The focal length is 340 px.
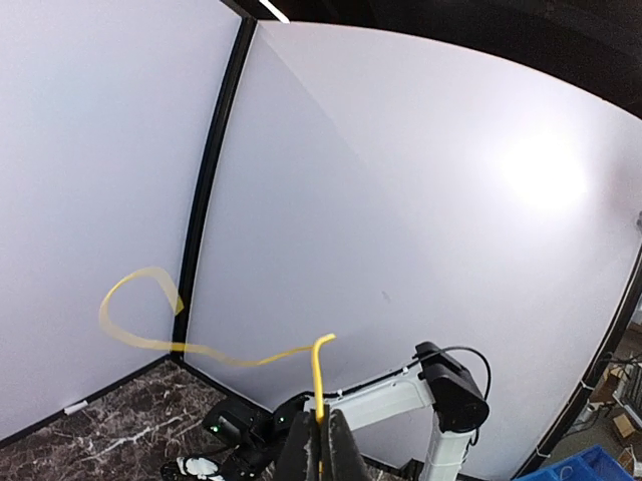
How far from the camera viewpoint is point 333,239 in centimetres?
74.0

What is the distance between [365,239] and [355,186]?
4.43 inches

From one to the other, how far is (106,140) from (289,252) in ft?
1.50

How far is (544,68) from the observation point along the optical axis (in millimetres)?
2229

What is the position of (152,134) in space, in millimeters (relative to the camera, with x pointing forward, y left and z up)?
(637, 330, 221)

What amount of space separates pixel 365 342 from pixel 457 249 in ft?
0.94

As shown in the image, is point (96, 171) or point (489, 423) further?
point (489, 423)

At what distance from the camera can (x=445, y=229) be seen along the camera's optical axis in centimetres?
64.8

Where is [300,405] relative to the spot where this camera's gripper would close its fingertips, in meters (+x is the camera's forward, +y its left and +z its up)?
(0.365, 0.020, -0.181)

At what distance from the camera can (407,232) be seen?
678 mm

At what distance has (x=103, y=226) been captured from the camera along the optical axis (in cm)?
59.8

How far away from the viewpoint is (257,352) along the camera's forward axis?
33.79 inches

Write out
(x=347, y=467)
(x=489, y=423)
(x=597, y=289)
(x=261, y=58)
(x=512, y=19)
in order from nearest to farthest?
(x=347, y=467) → (x=597, y=289) → (x=489, y=423) → (x=261, y=58) → (x=512, y=19)

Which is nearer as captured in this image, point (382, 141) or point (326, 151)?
point (382, 141)

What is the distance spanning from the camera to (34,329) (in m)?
0.49

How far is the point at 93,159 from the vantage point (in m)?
0.52

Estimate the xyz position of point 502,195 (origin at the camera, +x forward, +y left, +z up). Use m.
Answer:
(0.596, -0.367, 0.089)

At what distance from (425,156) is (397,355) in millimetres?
428

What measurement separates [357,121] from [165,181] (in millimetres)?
443

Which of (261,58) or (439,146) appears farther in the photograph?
(261,58)

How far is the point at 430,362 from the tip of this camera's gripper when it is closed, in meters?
0.39

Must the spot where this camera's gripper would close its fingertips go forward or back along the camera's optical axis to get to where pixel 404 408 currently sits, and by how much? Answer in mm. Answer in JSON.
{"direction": "forward", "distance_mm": 315}

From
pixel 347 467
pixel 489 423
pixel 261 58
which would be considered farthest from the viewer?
pixel 261 58

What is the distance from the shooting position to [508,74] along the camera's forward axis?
0.55m

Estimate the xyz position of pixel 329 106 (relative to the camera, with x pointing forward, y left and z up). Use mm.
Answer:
(703, -36, 291)

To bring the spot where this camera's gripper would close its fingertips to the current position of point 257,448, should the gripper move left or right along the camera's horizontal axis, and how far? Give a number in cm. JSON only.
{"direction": "left", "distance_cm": 8.5}

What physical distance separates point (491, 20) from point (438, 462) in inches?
120.09
